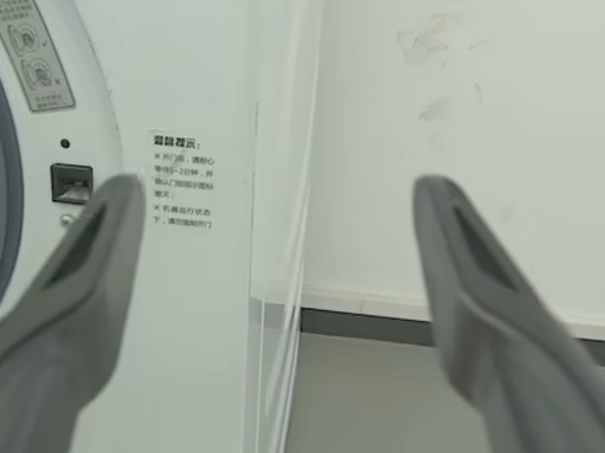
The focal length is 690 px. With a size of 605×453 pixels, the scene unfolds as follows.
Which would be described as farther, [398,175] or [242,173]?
[398,175]

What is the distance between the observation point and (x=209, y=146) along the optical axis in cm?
31.9

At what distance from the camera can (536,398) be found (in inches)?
3.06

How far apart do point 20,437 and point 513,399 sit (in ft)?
0.174

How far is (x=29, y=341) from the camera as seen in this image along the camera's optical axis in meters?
0.079

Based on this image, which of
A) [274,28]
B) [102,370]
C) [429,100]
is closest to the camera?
[102,370]

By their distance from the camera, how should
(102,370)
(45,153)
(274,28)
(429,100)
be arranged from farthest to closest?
(429,100) → (45,153) → (274,28) → (102,370)

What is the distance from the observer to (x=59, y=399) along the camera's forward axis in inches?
3.07

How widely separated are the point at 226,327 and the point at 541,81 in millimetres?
693

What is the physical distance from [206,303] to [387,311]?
2.416 ft

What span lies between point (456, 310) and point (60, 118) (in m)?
0.296

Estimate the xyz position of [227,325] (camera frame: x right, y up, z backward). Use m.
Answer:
(-0.040, -0.051, -0.362)

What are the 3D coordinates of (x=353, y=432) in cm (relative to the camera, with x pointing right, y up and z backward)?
(6.4, -26.2, -91.3)

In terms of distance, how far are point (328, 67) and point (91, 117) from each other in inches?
24.26

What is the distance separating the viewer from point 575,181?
0.957 meters

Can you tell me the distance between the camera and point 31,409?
7.3 centimetres

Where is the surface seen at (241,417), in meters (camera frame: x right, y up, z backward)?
(-0.035, -0.105, -0.389)

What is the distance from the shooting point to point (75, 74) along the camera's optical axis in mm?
330

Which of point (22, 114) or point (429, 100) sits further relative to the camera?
point (429, 100)

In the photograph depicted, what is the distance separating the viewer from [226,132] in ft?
1.035

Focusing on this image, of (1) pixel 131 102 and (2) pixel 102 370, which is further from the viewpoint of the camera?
(1) pixel 131 102

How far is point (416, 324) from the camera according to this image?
1.075 m

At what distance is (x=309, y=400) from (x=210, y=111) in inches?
28.05
